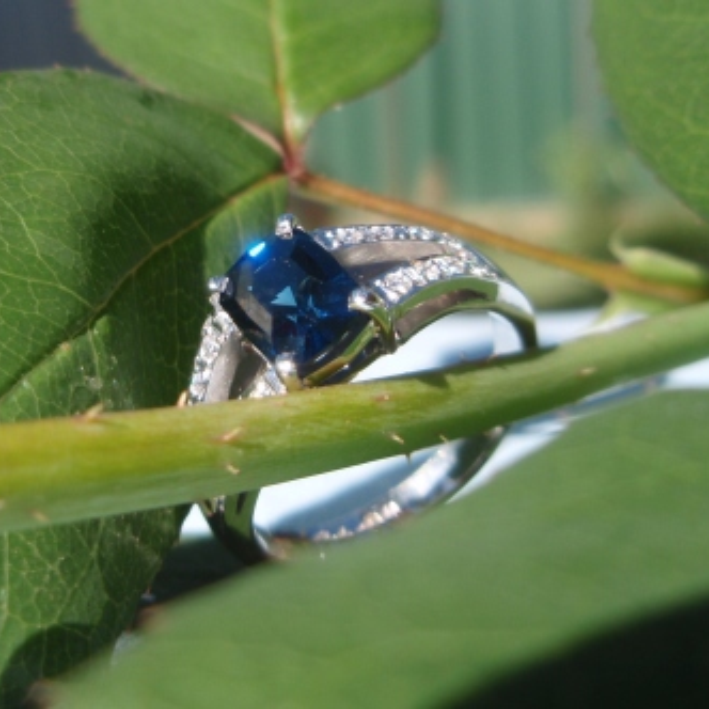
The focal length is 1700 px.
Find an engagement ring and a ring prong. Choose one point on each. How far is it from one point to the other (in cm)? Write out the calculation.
Engagement ring: pixel (338, 338), depth ≈ 9.5 cm
Ring prong: pixel (376, 317), depth ≈ 9.5 cm
Difference across the image ≈ 0.2 cm
Depth difference = 9.5 - 9.5 = 0.0 cm
Straight-line distance = √(difference across the image² + depth difference²) = √(0.2² + 0.0²) = 0.2 cm
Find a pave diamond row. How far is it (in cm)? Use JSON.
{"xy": [379, 235], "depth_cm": 10.1}
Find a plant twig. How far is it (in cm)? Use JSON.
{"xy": [492, 240], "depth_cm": 11.6}
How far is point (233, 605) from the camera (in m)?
0.062
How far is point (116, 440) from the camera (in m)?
0.074
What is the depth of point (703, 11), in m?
0.103
